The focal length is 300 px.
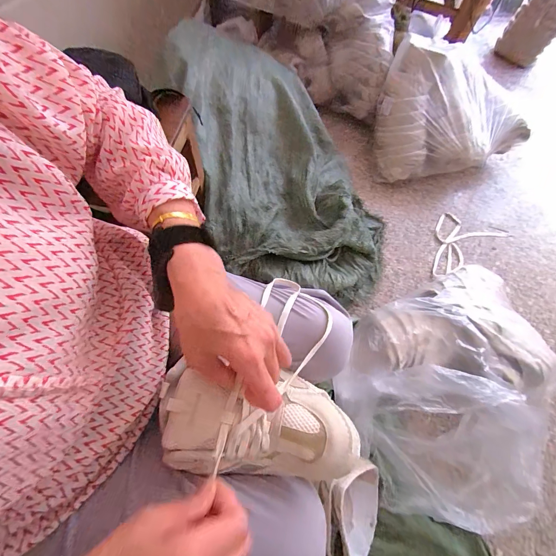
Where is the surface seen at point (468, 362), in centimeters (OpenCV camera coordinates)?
(40.2, 17.6, 65.2)

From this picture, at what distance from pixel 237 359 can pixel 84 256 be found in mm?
163

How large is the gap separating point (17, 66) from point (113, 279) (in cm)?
19.8

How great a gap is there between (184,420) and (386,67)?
1.122m

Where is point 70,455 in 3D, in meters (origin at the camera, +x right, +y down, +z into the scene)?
(-0.195, 0.166, 0.292)

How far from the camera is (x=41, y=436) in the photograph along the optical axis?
0.238m

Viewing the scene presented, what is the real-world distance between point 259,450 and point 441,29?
1.435m

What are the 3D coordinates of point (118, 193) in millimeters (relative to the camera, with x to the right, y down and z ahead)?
(-167, -89, 311)

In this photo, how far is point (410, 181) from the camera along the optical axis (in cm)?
102.8

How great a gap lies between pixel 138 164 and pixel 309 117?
0.809 metres

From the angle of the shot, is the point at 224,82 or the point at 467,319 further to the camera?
the point at 224,82

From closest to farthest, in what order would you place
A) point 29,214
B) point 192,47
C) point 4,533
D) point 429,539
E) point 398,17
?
point 29,214 → point 4,533 → point 429,539 → point 192,47 → point 398,17

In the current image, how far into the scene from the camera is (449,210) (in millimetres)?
991

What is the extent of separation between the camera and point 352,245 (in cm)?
85.2

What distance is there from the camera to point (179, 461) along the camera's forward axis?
30.6cm

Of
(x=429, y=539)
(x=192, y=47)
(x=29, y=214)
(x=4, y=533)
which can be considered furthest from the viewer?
(x=192, y=47)

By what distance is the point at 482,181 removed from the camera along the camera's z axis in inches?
41.32

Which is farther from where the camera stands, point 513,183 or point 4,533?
point 513,183

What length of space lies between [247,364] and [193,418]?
10.0 cm

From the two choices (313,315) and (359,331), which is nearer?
(313,315)

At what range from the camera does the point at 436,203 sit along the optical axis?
1.004 m

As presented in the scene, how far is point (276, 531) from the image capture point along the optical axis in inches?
12.21

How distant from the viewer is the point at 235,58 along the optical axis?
2.470 feet
